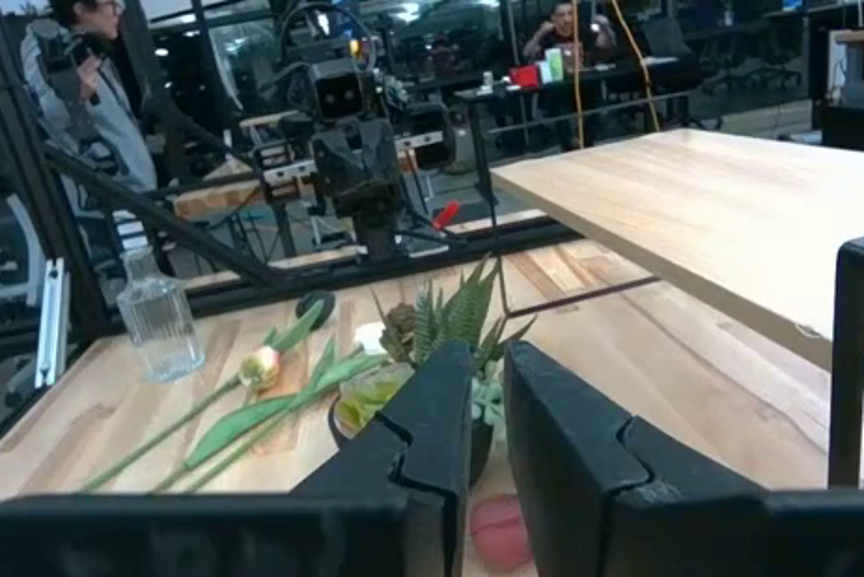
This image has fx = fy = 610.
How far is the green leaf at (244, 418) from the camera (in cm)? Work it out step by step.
True span: about 8.0 cm
Opposite edges: (191, 454), (280, 395)
Span in the image = sqrt((280 - 191)^2 + (454 - 395)^2) = 107 px
Depth = focal length * true span / span in the image = 610 * 8.0 / 107 = 45.6 cm
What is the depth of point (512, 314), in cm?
59.3
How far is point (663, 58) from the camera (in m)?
3.96
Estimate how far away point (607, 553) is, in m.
0.06
